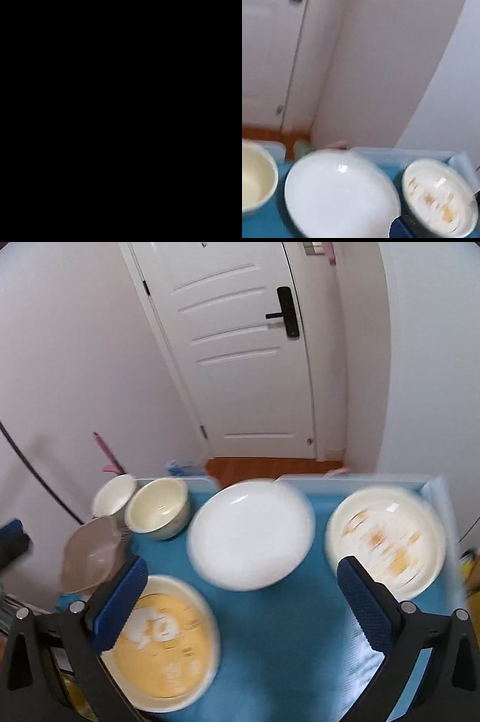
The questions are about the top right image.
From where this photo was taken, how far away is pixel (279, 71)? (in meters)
~1.235 m
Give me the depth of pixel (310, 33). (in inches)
~45.9 in
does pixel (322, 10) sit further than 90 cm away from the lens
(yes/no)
yes
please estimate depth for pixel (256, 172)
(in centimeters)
~35.7 cm
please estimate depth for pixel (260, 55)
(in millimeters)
~1164 mm
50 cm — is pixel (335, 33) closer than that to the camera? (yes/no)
no
